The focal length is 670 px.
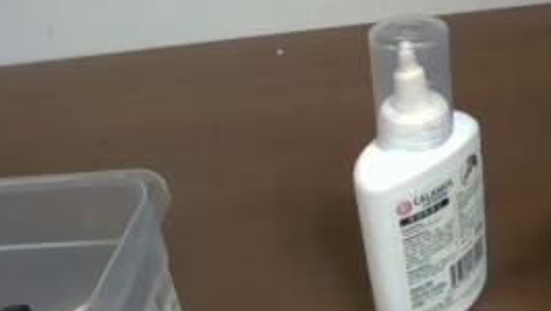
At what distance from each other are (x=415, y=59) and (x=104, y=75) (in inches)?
16.89

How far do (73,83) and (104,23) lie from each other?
0.246 feet

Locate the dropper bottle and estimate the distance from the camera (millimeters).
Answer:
(417, 212), 261 millimeters

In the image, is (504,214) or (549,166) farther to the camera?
(549,166)

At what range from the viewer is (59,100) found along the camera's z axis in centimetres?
59.5

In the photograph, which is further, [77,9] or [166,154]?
[77,9]

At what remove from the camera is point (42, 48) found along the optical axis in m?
0.682

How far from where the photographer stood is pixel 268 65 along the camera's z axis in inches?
22.57

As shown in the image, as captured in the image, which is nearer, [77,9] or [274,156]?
[274,156]

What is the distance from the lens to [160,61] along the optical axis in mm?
624

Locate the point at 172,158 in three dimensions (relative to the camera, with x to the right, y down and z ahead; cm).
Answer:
(-6.9, 0.1, 47.9)

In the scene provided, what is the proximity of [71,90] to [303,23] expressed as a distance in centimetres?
21.3

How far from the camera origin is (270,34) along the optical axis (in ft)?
2.085

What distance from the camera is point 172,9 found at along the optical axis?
2.092 ft

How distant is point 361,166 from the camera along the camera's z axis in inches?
10.39

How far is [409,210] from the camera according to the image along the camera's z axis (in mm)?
259

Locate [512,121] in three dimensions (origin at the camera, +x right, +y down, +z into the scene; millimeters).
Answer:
(157, -22, 430)
